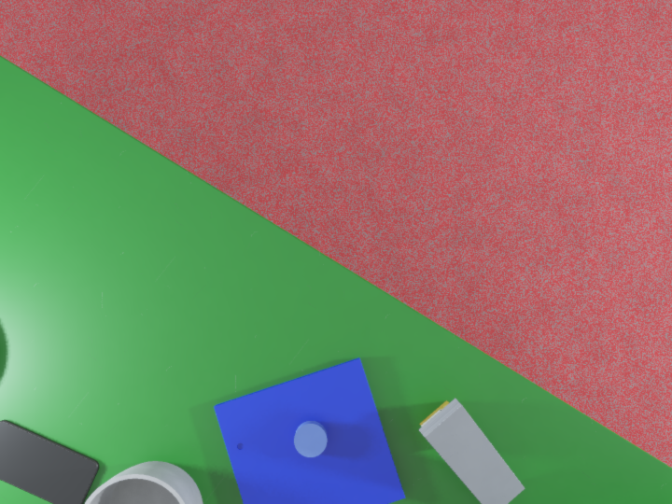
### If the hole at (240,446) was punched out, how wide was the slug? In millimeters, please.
~9 millimetres.

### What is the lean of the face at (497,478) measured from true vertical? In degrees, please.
~53 deg.

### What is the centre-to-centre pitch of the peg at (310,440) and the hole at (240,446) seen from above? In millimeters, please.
~93 millimetres.

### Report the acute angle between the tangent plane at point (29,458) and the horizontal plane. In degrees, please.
~0 deg.

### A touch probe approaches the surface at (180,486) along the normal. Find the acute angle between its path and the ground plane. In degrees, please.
~1 deg.

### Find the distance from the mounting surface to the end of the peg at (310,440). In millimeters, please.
~24 millimetres.

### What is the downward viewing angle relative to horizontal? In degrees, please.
~85 deg.

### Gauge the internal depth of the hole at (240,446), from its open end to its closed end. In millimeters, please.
~3 millimetres.

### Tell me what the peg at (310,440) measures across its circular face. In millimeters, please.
~42 millimetres.

